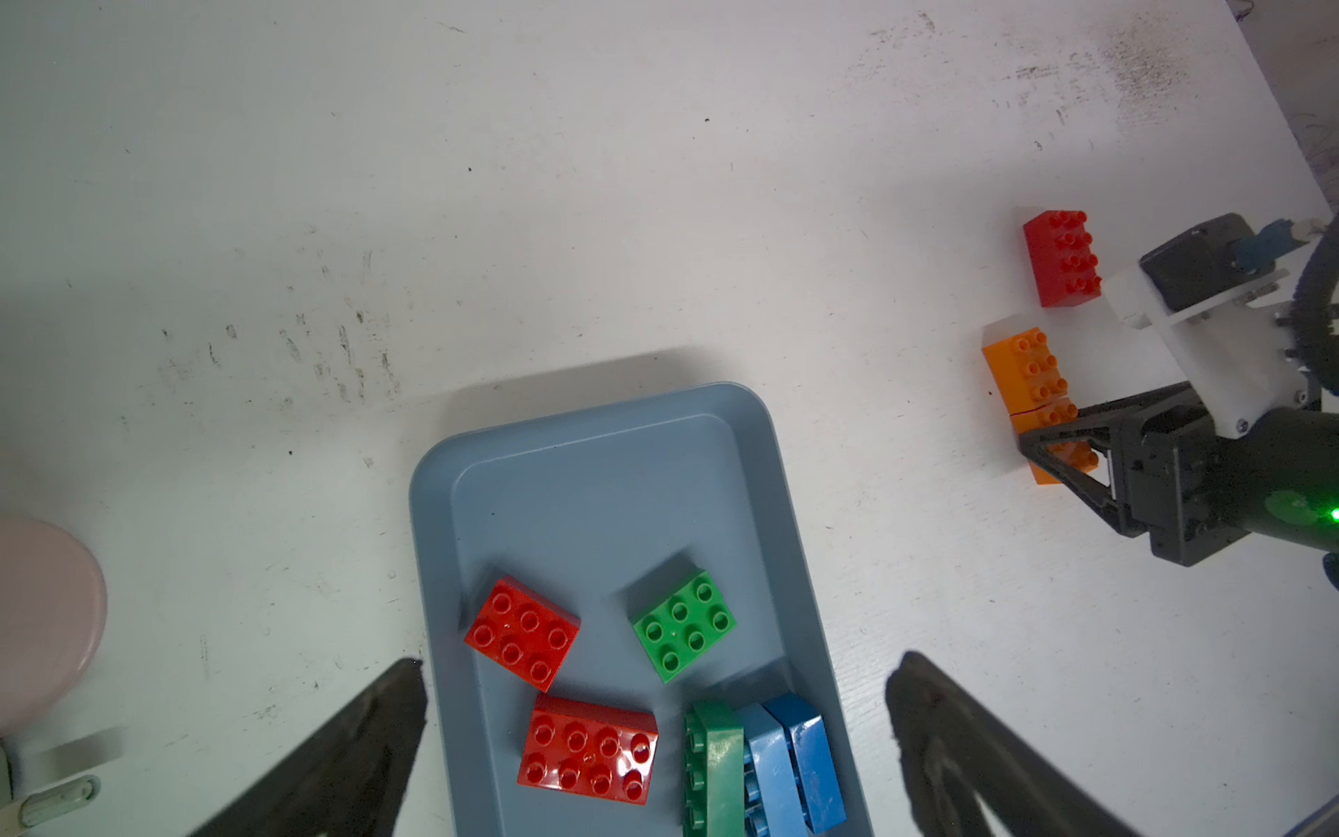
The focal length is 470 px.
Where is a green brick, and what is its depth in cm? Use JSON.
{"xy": [690, 620], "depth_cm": 24.8}
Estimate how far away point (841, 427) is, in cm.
30.7
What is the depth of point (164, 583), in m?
0.230
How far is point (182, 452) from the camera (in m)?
0.241
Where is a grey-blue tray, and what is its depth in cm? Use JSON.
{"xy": [597, 501], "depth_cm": 27.1}
